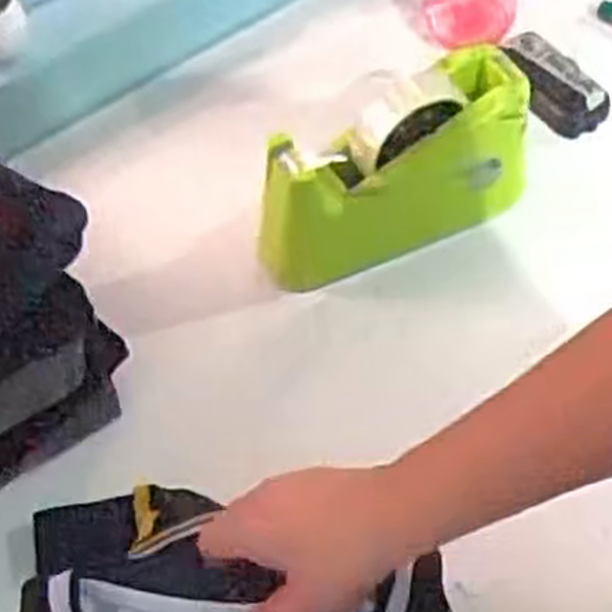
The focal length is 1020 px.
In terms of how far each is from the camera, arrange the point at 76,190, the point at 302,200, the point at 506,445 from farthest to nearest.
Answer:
1. the point at 76,190
2. the point at 302,200
3. the point at 506,445

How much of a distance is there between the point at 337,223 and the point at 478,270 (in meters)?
0.113

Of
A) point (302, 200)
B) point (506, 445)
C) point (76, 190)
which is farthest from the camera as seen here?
point (76, 190)

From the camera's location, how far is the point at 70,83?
0.838 meters

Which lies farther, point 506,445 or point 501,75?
point 501,75

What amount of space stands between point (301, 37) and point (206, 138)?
135 mm

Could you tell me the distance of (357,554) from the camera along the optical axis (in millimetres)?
464

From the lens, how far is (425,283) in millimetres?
742

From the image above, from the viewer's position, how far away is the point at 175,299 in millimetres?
752

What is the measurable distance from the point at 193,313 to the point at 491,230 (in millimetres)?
227

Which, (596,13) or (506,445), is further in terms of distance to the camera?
(596,13)

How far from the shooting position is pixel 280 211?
0.697m

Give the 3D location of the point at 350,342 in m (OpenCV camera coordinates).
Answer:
(0.032, 0.026, 0.718)

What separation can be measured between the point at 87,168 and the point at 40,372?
0.231 meters

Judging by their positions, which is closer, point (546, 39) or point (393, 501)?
point (393, 501)

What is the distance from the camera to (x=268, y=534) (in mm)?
491

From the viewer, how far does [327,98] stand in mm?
838

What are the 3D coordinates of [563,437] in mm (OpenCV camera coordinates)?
(112, 57, 439)

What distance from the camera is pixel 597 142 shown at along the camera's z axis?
82.4cm

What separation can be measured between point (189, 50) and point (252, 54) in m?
0.053

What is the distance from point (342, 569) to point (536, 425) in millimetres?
113

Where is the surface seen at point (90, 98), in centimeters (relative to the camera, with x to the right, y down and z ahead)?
(-17.3, -16.4, 84.9)

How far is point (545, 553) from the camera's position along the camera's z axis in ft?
2.040
